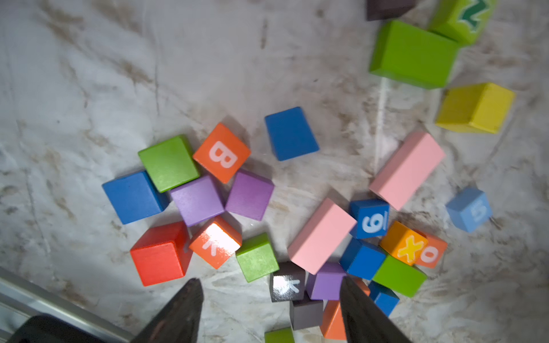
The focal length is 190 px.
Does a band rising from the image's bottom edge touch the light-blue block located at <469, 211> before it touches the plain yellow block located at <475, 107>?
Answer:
yes
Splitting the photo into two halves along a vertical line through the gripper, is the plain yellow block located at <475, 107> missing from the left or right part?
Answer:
left
